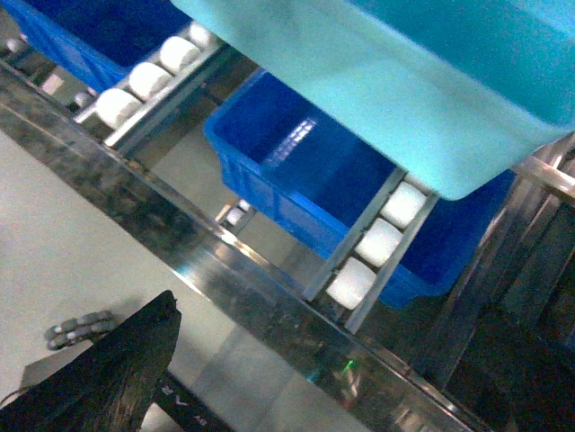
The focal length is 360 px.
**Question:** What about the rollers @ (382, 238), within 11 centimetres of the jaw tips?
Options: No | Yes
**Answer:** No

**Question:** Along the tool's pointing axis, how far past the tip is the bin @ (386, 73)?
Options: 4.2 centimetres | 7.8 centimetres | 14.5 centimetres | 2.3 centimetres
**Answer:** 14.5 centimetres

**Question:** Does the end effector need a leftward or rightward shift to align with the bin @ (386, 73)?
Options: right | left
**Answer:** right

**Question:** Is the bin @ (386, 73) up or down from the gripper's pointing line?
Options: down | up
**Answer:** up

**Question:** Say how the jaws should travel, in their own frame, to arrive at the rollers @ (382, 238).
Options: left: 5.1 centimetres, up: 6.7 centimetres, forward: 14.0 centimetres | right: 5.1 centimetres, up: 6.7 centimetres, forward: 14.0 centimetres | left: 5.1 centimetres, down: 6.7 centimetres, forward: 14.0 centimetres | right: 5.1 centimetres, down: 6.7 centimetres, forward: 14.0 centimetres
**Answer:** right: 5.1 centimetres, down: 6.7 centimetres, forward: 14.0 centimetres

